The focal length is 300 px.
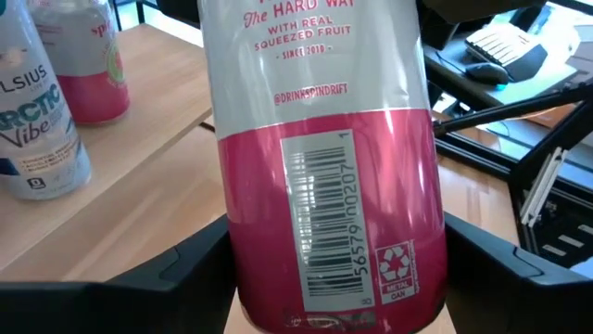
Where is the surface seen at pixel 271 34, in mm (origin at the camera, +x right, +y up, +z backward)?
(-6, 31, -68)

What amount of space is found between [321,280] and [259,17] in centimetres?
6.2

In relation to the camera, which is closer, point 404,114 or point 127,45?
point 404,114

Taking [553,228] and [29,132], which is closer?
[29,132]

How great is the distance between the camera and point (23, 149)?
190 mm

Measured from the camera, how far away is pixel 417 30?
0.263 feet

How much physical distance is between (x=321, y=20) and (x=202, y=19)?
3.6 centimetres

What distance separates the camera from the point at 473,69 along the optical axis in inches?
31.61

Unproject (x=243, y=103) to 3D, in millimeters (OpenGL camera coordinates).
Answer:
(-14, 16, -73)

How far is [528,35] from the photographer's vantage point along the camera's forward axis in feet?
3.678

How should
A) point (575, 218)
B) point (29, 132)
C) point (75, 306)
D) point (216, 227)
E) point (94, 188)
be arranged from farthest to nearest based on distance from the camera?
point (575, 218)
point (94, 188)
point (29, 132)
point (216, 227)
point (75, 306)

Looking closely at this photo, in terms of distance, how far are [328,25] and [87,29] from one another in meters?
0.257

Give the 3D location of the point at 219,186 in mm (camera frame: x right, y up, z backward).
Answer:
(-123, -24, -460)

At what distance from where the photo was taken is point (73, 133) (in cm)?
21.9

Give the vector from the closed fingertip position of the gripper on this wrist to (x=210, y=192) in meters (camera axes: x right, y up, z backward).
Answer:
(-0.142, -0.014, -0.338)

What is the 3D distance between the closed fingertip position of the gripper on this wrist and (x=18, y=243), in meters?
0.228

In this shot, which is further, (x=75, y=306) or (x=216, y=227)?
(x=216, y=227)

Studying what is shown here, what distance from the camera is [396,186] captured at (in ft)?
0.227

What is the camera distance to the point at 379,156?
0.223 feet

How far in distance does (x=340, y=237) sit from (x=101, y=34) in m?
0.283

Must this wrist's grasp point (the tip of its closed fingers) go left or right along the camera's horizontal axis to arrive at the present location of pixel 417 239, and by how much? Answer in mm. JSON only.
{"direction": "right", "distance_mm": 18}

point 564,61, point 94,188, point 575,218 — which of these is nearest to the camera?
point 94,188

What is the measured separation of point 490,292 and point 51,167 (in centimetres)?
26.3

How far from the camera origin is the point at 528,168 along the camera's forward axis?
59.0 cm

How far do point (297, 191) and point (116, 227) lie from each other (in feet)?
1.294

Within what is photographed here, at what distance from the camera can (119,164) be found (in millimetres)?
269

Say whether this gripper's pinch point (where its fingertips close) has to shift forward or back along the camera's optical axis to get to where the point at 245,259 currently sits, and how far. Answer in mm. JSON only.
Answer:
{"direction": "back", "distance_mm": 32}
